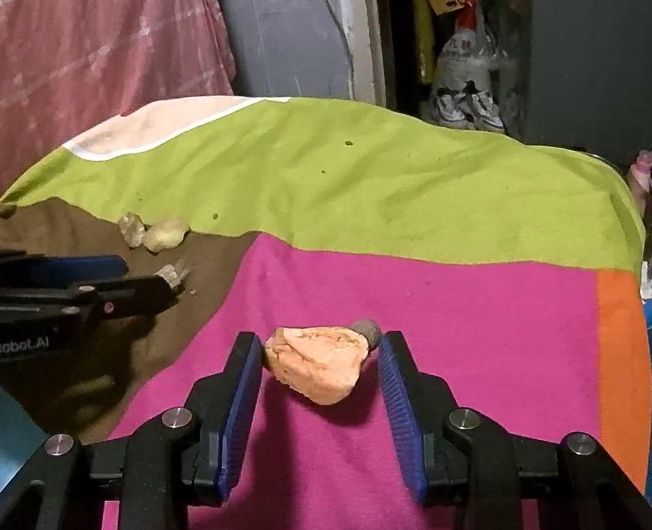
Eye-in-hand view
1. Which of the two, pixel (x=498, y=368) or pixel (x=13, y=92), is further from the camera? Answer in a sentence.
That's pixel (x=13, y=92).
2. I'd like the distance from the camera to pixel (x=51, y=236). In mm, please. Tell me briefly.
Looks like 247 mm.
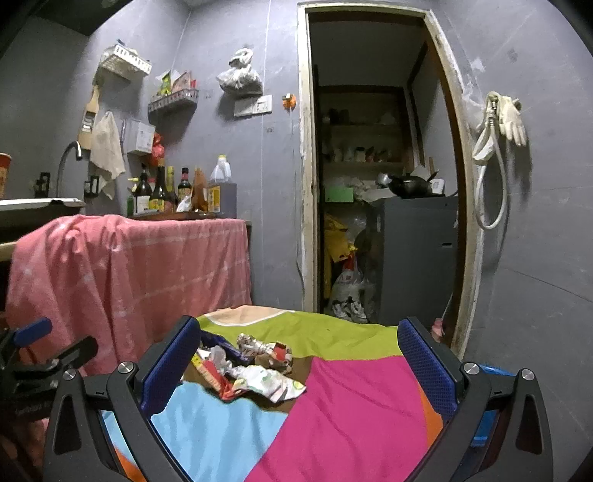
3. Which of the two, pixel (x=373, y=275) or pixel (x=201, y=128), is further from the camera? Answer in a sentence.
That's pixel (x=373, y=275).
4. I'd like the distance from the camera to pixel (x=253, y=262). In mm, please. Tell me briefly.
Looks like 945 mm.
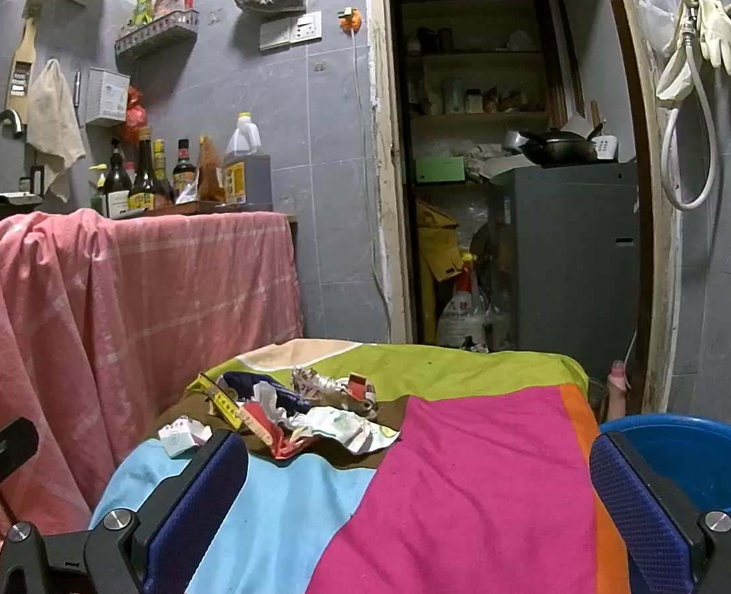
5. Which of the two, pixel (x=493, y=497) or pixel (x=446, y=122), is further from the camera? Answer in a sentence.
That's pixel (x=446, y=122).
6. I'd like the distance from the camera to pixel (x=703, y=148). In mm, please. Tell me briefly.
Looks like 712 mm.
